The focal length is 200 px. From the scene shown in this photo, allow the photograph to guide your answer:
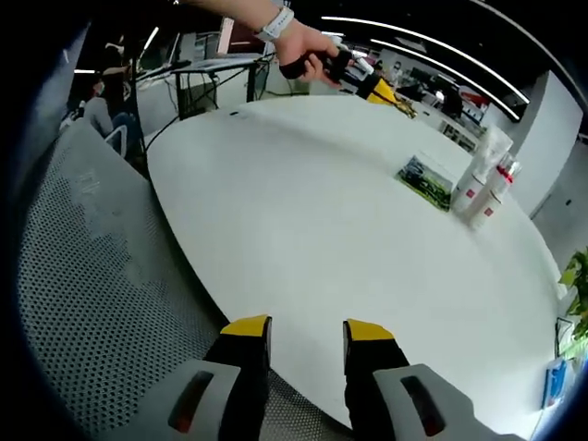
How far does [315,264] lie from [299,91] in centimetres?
379.5

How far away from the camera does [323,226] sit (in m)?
0.206

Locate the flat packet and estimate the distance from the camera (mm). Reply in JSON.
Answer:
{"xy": [425, 178], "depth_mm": 310}

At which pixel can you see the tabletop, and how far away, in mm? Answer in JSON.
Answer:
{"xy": [312, 220], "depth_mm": 210}

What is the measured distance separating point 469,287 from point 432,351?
0.117 m

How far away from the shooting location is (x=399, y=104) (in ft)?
0.832

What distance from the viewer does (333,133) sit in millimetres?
381

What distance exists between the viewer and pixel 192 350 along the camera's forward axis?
0.365 feet

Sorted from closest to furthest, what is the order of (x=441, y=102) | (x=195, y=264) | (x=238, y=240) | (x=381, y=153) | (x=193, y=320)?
1. (x=193, y=320)
2. (x=195, y=264)
3. (x=238, y=240)
4. (x=381, y=153)
5. (x=441, y=102)

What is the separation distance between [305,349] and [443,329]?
14.6 centimetres

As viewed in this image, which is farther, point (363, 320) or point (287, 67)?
point (287, 67)

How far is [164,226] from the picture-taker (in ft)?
0.619

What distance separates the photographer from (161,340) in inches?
4.08

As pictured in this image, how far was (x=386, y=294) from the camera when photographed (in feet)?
0.523

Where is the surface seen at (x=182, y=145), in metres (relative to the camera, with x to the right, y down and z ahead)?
(-0.205, -0.139, 0.298)

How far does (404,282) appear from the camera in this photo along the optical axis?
0.169 meters

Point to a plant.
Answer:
[579, 275]

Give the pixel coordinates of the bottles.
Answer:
(483,178)

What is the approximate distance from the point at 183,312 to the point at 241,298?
2.16 inches

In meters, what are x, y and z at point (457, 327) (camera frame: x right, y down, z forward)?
(0.178, 0.117, 0.133)

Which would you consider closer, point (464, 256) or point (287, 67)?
point (464, 256)

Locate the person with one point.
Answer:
[233,12]
